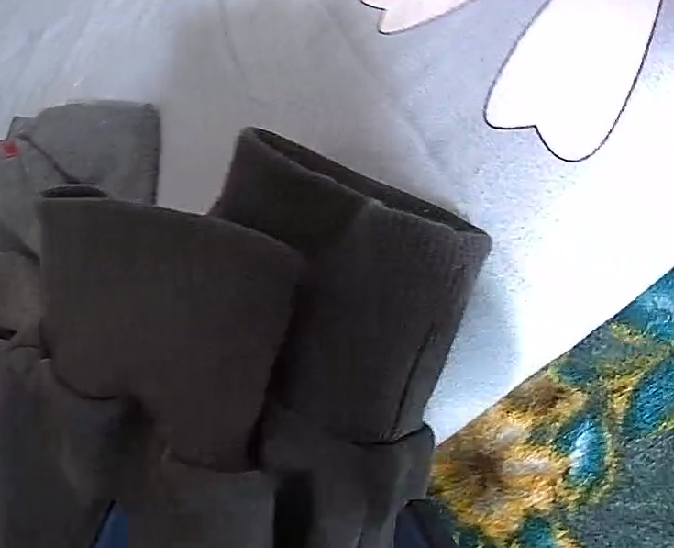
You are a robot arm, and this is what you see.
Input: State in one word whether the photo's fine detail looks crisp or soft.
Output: Soft
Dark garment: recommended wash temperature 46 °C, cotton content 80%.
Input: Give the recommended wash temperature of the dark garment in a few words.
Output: 46 °C
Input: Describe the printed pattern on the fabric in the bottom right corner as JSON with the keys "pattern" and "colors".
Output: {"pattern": "floral", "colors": ["teal", "yellow", "green"]}
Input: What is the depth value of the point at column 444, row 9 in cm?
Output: Depth: 15.4 cm.
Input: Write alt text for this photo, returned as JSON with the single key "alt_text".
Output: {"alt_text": "Dark garment with ribbed cuffs lying on a pale sheet, beside a colorful flowered textile"}
